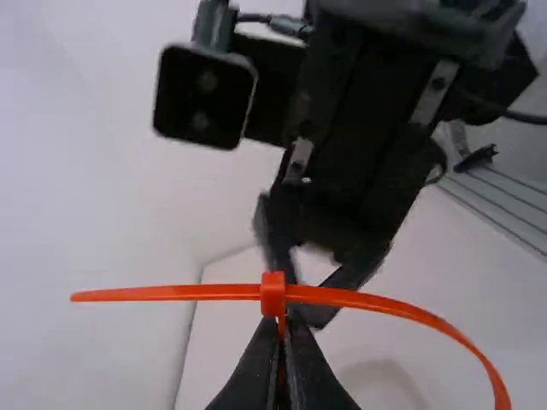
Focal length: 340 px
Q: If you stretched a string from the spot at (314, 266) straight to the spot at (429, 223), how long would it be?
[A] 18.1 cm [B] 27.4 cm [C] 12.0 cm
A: [B]
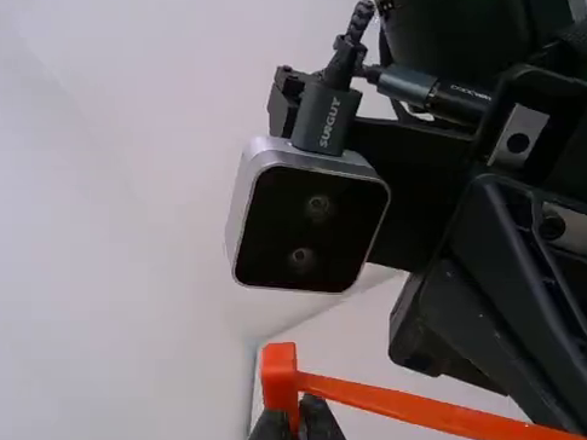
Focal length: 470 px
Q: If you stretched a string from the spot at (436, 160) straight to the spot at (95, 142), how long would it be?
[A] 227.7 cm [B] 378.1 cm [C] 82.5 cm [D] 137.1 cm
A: [C]
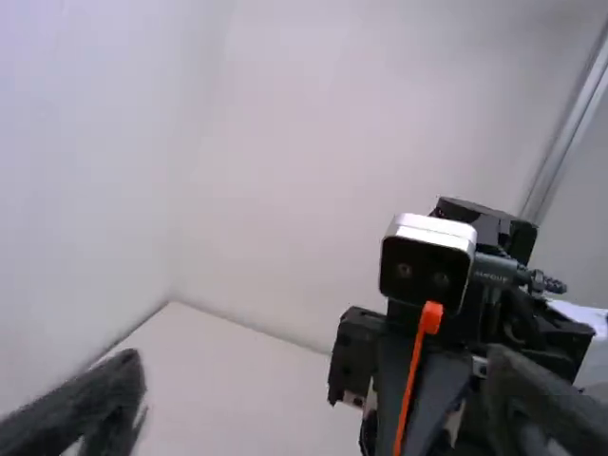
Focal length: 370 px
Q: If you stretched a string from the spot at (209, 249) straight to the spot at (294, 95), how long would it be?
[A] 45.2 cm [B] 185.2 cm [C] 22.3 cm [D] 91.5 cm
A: [A]
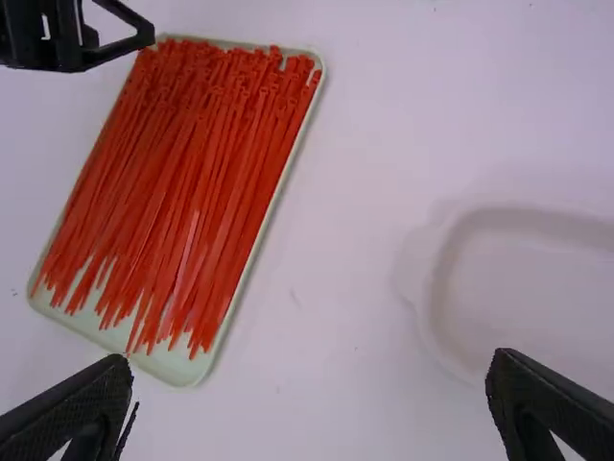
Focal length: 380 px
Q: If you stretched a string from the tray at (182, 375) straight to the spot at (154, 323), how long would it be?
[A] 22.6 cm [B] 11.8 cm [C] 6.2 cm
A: [C]
